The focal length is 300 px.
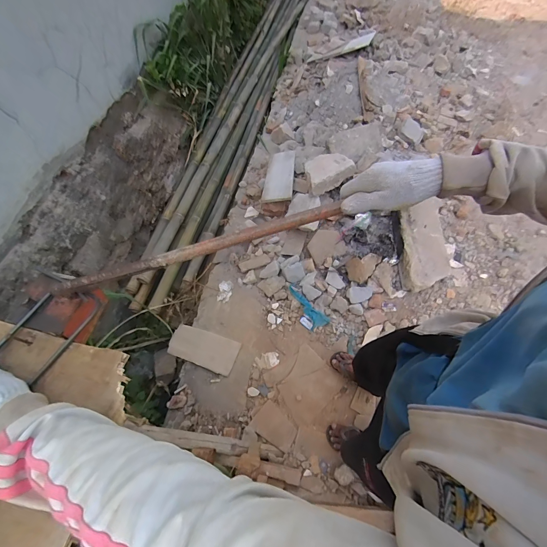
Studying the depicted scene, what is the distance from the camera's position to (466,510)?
7.53 inches

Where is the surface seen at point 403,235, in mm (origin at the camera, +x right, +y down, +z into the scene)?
(660, -195, 1520)

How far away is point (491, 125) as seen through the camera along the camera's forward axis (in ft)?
6.78

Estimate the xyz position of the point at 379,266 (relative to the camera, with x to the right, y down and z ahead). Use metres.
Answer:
(0.547, -0.037, 1.539)

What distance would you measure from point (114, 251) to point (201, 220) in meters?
0.56

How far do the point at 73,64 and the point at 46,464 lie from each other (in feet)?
5.88

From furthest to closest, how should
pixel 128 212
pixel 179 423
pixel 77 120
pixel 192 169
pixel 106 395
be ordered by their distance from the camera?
pixel 192 169, pixel 128 212, pixel 77 120, pixel 179 423, pixel 106 395

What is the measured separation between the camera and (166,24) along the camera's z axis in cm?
194.1

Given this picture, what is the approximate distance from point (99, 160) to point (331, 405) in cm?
173.6

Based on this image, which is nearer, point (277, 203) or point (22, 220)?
point (22, 220)

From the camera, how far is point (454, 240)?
63.12 inches

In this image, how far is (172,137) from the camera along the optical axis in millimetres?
2173

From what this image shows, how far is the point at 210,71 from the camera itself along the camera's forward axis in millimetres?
2418

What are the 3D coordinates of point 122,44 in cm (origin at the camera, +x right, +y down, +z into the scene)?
(-86.7, -131.6, 169.7)

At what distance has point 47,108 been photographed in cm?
134.1

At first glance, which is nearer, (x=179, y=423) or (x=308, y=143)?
(x=179, y=423)

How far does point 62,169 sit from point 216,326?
42.23 inches

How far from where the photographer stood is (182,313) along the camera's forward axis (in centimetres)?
184.8

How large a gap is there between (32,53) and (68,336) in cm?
143.4

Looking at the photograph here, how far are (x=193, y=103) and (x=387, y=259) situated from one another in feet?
6.13

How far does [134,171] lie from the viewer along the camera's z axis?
1.91 metres

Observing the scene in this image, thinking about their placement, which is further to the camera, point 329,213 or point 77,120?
point 77,120

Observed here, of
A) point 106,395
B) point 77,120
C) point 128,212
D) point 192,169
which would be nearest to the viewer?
point 106,395
